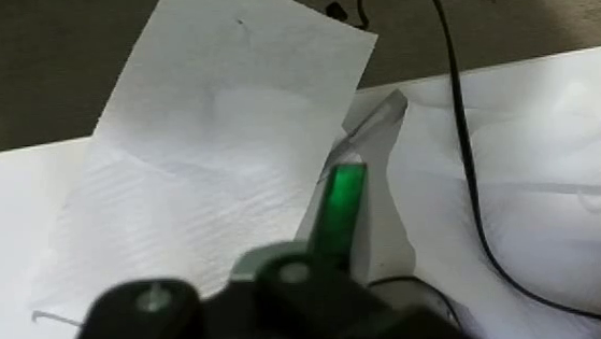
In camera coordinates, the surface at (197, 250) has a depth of 58.8 centimeters.
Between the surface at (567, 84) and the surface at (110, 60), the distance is 93.1 centimeters.
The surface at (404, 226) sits 60.1 centimeters from the camera.
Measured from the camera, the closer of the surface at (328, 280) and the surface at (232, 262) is the surface at (328, 280).
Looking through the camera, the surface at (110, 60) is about 138.0 centimeters away.
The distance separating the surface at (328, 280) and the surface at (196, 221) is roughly 47.3 centimeters.
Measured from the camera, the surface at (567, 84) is 62.5 centimeters away.
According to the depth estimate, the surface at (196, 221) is 58.4 centimeters from the camera.
